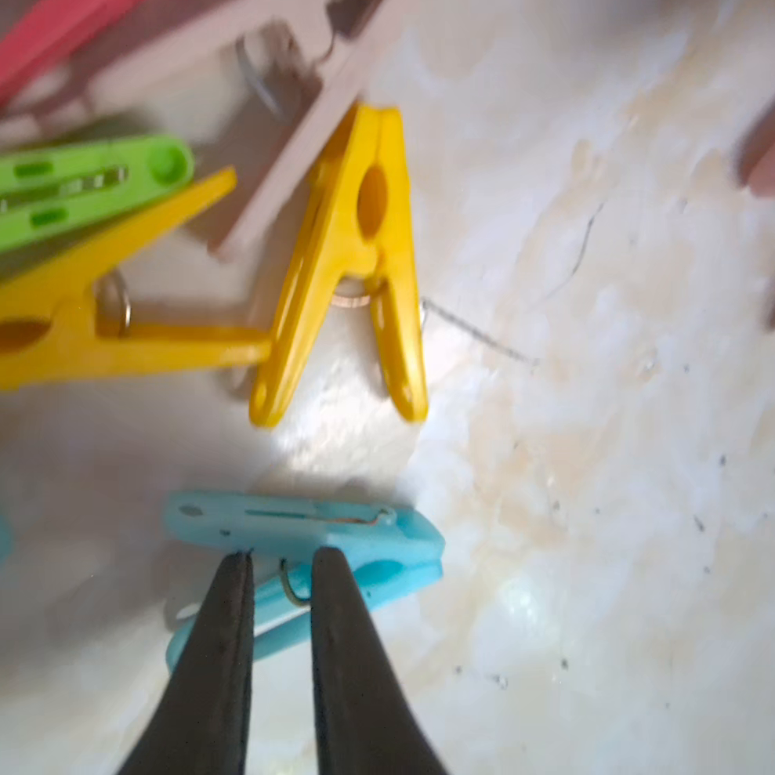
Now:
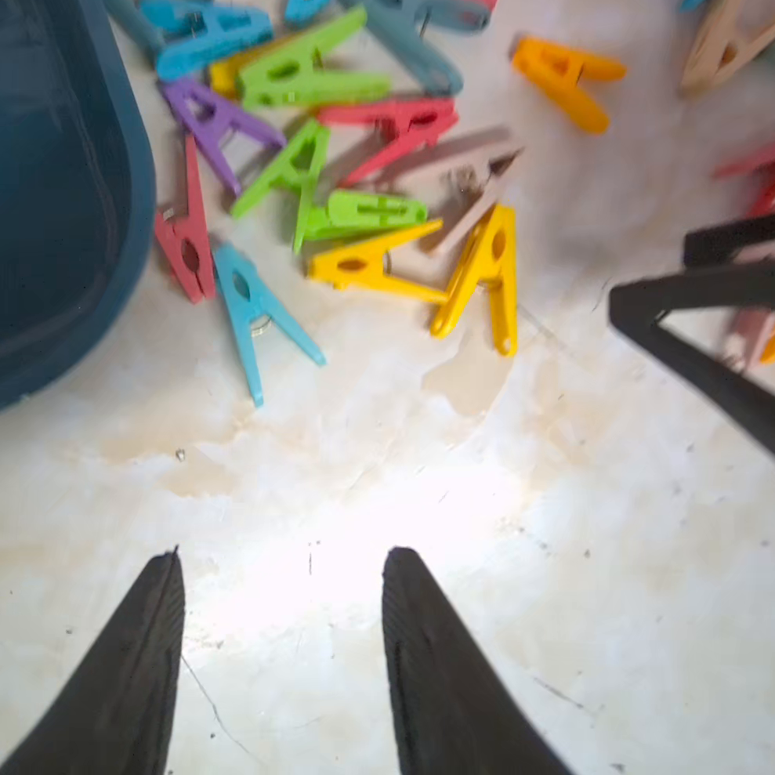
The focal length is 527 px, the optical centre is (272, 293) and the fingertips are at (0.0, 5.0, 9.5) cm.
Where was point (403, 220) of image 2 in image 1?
[115, 200]
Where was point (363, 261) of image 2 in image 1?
[38, 318]
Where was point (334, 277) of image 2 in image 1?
out of view
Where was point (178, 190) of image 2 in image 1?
out of view
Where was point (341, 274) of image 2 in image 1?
out of view
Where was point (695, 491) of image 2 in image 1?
[726, 520]
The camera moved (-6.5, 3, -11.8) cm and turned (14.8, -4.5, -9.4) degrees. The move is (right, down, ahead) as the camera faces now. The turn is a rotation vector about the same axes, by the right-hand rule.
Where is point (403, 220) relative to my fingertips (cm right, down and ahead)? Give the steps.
Match in image 1: (115, 200)
Lens distortion: small
With the camera's turn undone = (115, 200) rotated by (-14.8, 4.5, 9.4) degrees = (167, 317)
Parallax in x = 167 - 403 = -236 px
Pixels from centre = 167 - 272 = -105 px
Depth = (focal length * move right - pixels from centre * move ahead) / parallax = (527 * (-6.5) - (-105) * (-11.8)) / (-236) = (-3425.5 - 1239) / (-236) = -4664.5 / (-236) = 19.8 cm
Right of the camera = (x - centre x) * depth / focal length = (403 - 272) * 19.8 / 527 = 4.9 cm
Down from the camera = (y - centre y) * depth / focal length = (220 - 293) * 19.8 / 527 = -2.7 cm
From the fingertips = (right, down, depth) - fingertips = (4.9, -2.7, 19.8) - (0.0, 5.0, 9.5) = (4.9, -7.7, 10.3) cm
Is that point where the fingertips would close? no
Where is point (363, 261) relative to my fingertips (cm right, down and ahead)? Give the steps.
Match in image 1: (38, 318)
Lens distortion: small
With the camera's turn undone = (38, 318) rotated by (-14.8, 4.5, 9.4) degrees = (66, 419)
Parallax in x = 66 - 363 = -297 px
Pixels from centre = 66 - 272 = -206 px
Depth = (focal length * move right - pixels from centre * move ahead) / parallax = (527 * (-6.5) - (-206) * (-11.8)) / (-297) = (-3425.5 - 2430.8) / (-297) = -5856.3 / (-297) = 19.7 cm
Right of the camera = (x - centre x) * depth / focal length = (363 - 272) * 19.7 / 527 = 3.4 cm
Down from the camera = (y - centre y) * depth / focal length = (261 - 293) * 19.7 / 527 = -1.2 cm
From the fingertips = (right, down, depth) - fingertips = (3.4, -1.2, 19.7) - (0.0, 5.0, 9.5) = (3.4, -6.2, 10.2) cm
Is that point where the fingertips would close? no
